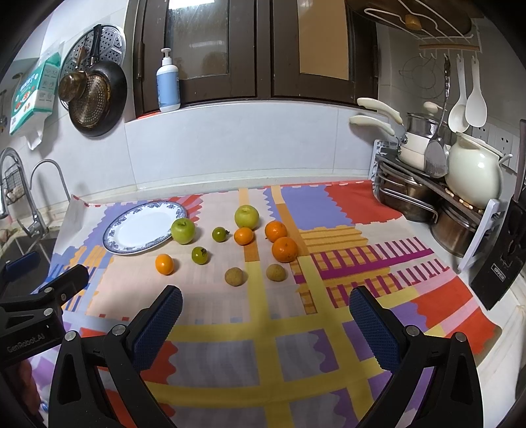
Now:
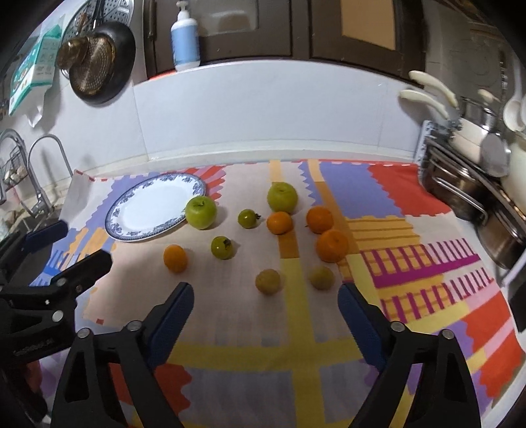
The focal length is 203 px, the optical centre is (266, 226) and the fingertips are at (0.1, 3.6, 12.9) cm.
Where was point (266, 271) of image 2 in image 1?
[232, 269]
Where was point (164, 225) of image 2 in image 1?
[154, 241]
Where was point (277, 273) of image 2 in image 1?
[241, 270]
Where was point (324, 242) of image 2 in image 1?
[276, 246]
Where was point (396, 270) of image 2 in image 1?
[341, 265]
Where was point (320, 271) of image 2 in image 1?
[275, 269]
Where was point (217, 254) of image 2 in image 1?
[196, 261]
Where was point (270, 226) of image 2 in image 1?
[236, 239]
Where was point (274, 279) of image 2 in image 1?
[238, 273]
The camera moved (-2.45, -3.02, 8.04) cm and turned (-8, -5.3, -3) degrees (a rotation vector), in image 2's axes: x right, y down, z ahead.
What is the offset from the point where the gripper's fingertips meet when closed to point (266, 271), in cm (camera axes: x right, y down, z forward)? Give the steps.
Match in image 1: (232, 269)
Lens distortion: small
Corrected for the turn = (232, 269) rotated by (8, 5.3, 3) degrees = (250, 238)
Parallax in y = 238 − 271 = -33 px
Pixels from centre = 238 − 226 = 12 px
Depth = (focal length × move down − pixels from centre × move ahead) / parallax = (203 × (-3.02) − 12 × 8.04) / (-33) = (-613.06 − 96.48) / (-33) = -709.54 / (-33) = 21.5 cm
Right of the camera ≈ 0.1 cm
Down from the camera ≈ 4.9 cm
Offset = (right, down, depth) − fingertips = (0.1, 4.9, 21.5) − (0.1, 3.6, 12.9) = (0.0, 1.3, 8.6) cm
Between the fingers? no
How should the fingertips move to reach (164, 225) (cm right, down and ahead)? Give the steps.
Match in image 1: (154, 241)
Lens distortion: too large to triangulate
Estimated depth ≈ 29.5 cm
Right of the camera ≈ -16.2 cm
Down from the camera ≈ -0.2 cm
Offset = (right, down, depth) − fingertips = (-16.2, -0.2, 29.5) − (0.1, 3.6, 12.9) = (-16.3, -3.8, 16.6) cm
Between the fingers? no
